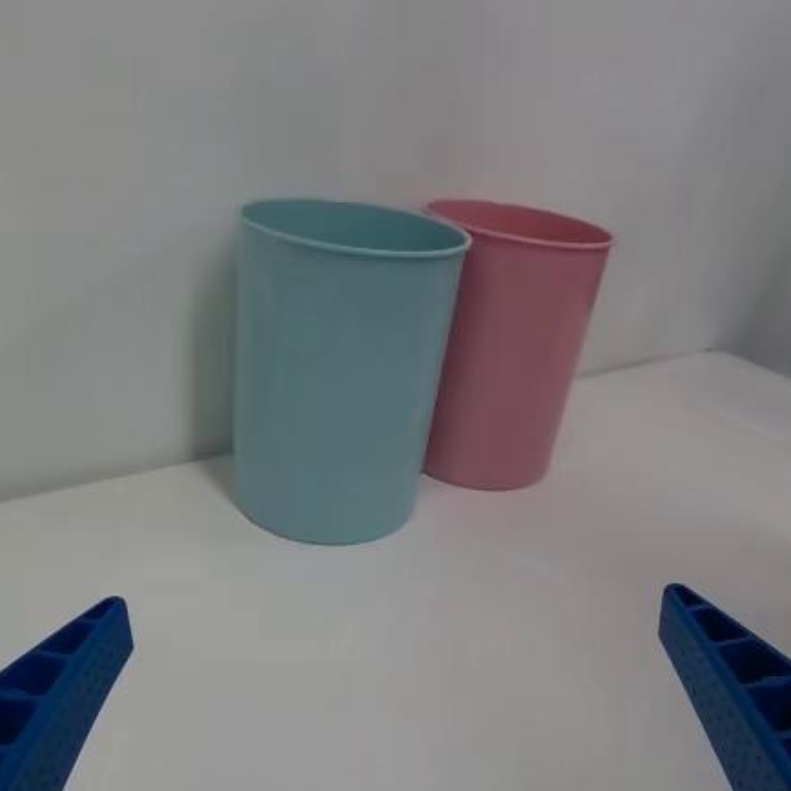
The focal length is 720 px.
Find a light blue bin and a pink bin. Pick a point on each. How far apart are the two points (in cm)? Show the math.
Light blue bin: at (339, 347), depth ≈ 45.7 cm
Pink bin: at (523, 303), depth ≈ 55.4 cm
Difference in the image plane ≈ 14.0 cm
Depth difference = 55.4 − 45.7 = 9.7 cm
Total distance = √(difference in the image plane² + depth difference²) = √(14.0² + 9.7²) = 17.0 cm
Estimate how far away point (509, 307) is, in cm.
55.5
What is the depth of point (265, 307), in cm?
46.3
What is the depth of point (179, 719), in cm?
36.2
